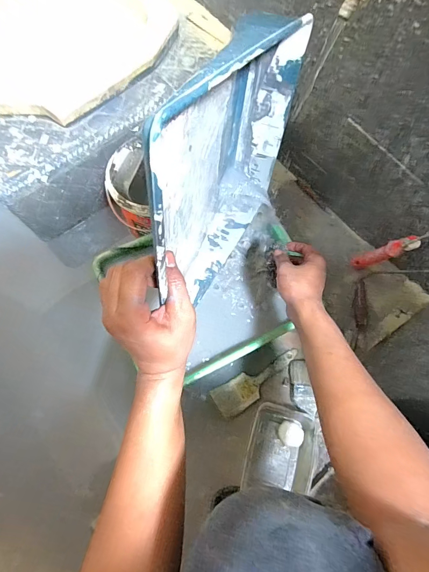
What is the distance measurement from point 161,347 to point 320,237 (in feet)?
2.013

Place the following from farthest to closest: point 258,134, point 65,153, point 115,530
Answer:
point 65,153 → point 258,134 → point 115,530

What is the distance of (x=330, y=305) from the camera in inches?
29.42

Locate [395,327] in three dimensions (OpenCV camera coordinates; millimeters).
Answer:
(413, 95, 724)

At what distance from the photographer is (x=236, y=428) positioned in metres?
0.662

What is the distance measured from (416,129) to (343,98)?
15.1cm

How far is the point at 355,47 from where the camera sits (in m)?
0.535

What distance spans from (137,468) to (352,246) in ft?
2.315

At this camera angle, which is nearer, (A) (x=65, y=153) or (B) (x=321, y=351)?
(B) (x=321, y=351)

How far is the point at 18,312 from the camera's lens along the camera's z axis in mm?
860

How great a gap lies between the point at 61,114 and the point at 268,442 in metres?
0.769

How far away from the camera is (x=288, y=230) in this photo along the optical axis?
0.800 meters

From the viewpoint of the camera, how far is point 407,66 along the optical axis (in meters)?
0.497

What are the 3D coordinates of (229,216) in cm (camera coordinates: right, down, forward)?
(2.6, -12.1, 55.2)

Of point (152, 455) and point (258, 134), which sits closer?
point (152, 455)

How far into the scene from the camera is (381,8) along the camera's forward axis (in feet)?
1.547

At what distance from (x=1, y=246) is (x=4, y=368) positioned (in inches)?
13.01

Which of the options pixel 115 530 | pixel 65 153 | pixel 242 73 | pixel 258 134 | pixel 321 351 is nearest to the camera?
pixel 115 530

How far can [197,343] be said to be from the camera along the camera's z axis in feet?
2.056

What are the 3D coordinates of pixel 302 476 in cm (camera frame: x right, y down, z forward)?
(16.9, 36.7, 61.3)

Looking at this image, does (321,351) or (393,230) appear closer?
(321,351)

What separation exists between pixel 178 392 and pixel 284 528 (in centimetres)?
16.2

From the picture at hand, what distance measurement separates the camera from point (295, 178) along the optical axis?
0.832 meters
